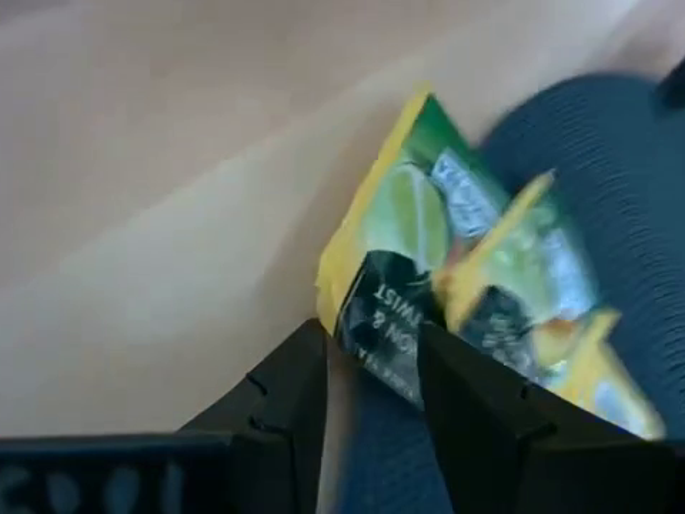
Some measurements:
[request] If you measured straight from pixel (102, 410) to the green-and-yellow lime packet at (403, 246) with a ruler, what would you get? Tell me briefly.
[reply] 7.6 centimeters or so.
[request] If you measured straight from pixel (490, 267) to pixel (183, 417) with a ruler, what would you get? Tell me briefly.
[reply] 9.0 centimeters or so.
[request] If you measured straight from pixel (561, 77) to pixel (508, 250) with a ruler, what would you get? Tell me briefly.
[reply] 8.9 centimeters or so.
